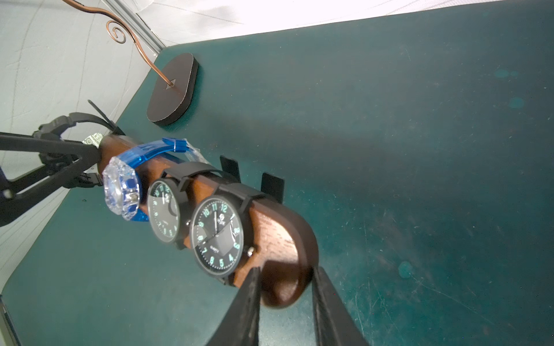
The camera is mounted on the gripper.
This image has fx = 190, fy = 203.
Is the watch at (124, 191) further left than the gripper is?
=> yes
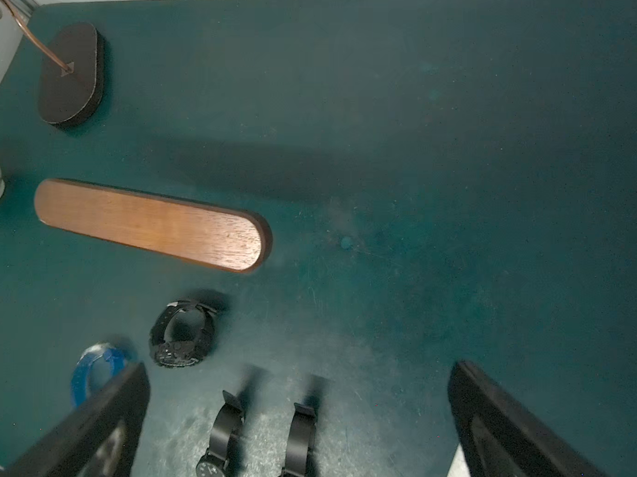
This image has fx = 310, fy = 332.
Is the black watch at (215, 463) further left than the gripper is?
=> yes
